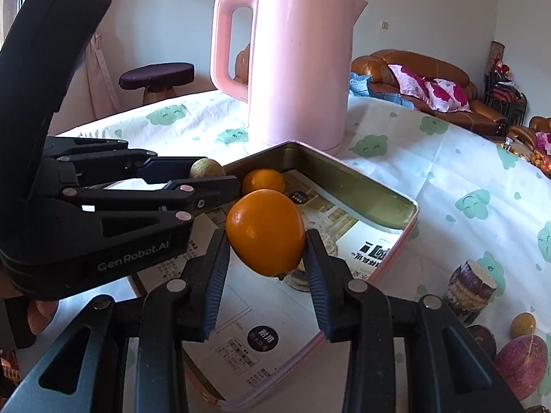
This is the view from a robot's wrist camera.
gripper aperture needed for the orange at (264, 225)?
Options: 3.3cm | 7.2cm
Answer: 3.3cm
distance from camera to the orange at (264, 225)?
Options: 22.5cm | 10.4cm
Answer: 10.4cm
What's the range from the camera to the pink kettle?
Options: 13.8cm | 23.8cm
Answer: 23.8cm
